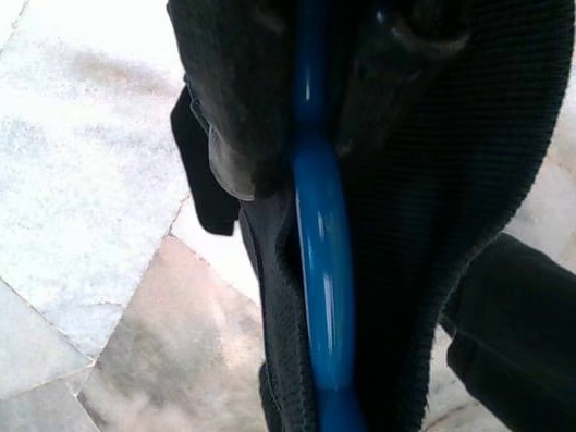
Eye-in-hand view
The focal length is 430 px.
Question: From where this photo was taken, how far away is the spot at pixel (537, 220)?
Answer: Around 68 centimeters.

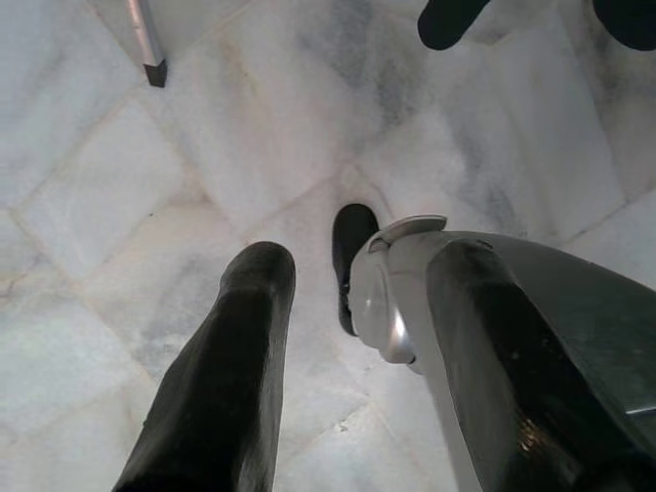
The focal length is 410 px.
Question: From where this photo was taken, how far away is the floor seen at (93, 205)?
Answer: Around 61 centimeters.

